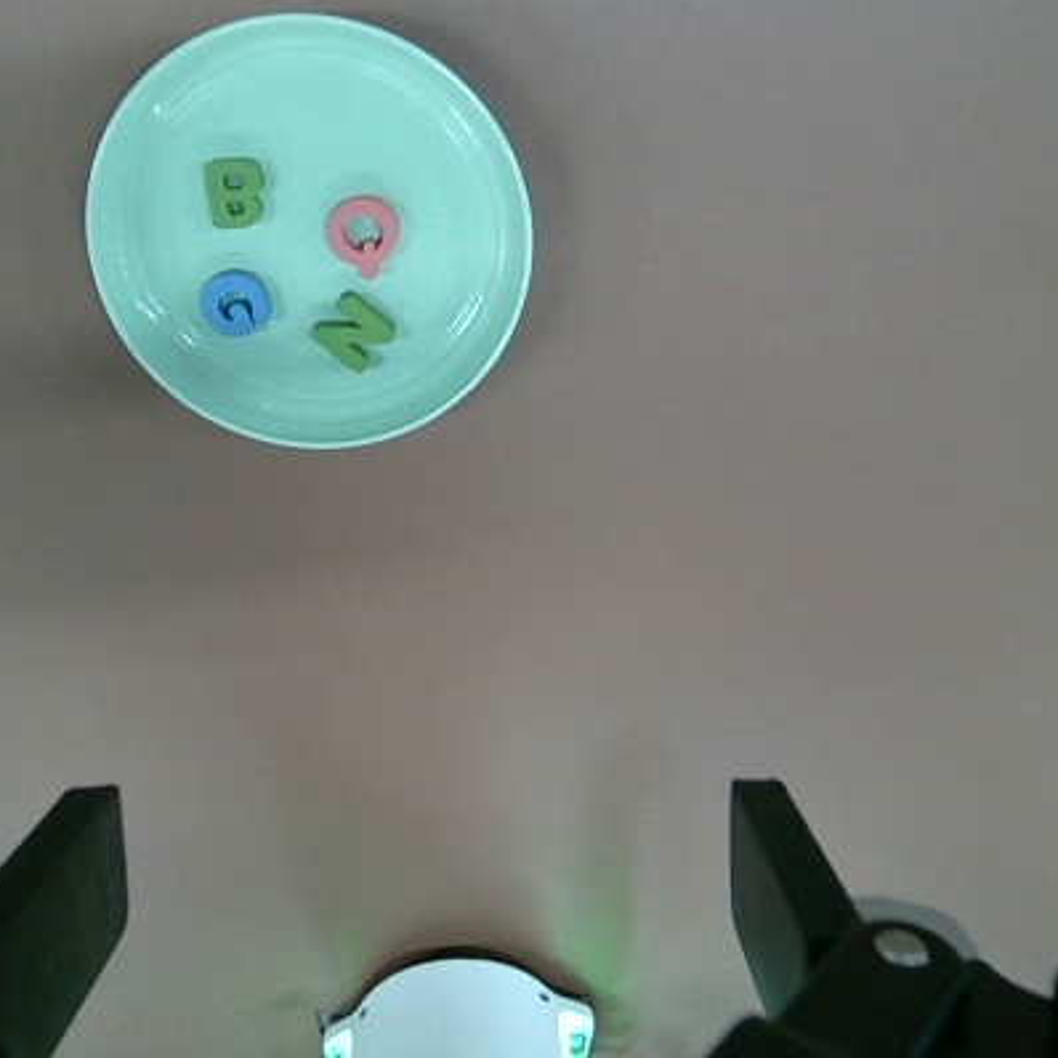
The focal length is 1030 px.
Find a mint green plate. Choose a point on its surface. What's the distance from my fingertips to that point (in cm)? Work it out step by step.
Where the fingertips would meet: pixel (427, 798), depth: about 16.4 cm
Mint green plate: pixel (333, 102), depth: about 45.4 cm
Forward = object depth - fingertip depth = 45.4 - 16.4 = 29.0 cm
Right of the fingertips: about -6.1 cm
Down from the fingertips: about -20.2 cm
Total distance = sqrt(forward^2 + right^2 + down^2) = sqrt(29.0^2 + (-6.1)^2 + (-20.2)^2) = 35.9 cm
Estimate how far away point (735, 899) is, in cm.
14.4
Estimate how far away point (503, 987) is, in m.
0.678
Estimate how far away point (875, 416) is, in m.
0.534
